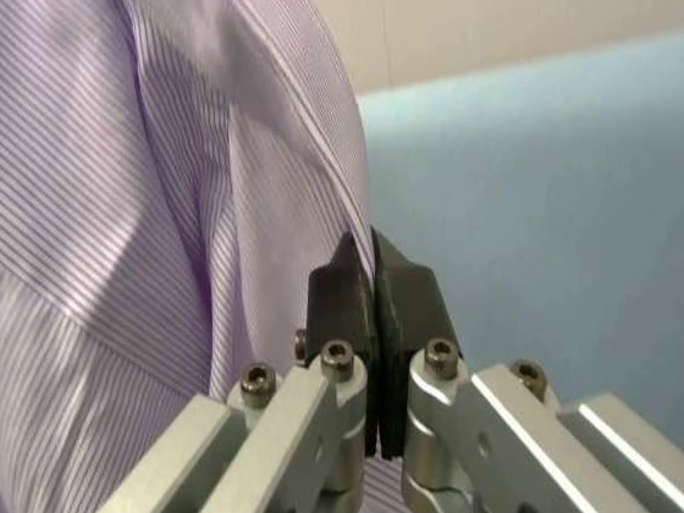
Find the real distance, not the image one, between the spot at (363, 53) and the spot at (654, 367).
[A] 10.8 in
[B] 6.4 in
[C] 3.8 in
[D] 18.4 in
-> [D] 18.4 in
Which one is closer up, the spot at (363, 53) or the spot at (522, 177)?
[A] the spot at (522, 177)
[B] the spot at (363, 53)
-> [A] the spot at (522, 177)
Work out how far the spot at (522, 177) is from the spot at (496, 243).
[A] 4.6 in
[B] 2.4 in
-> [B] 2.4 in
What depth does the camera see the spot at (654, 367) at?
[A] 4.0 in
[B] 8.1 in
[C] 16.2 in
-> [C] 16.2 in
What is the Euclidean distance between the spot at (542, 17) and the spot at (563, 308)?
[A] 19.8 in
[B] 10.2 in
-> [B] 10.2 in
